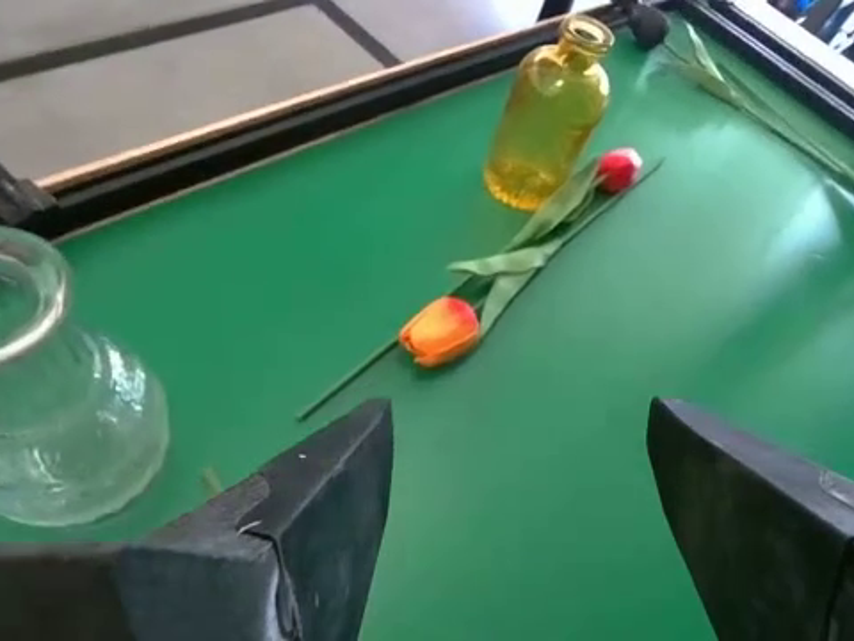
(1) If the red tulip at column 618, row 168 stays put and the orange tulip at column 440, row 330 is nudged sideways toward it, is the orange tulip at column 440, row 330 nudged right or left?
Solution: right
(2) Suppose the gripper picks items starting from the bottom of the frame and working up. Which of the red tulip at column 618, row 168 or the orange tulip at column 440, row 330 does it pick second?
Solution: the red tulip
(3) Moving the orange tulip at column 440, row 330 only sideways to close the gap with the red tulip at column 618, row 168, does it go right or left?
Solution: right
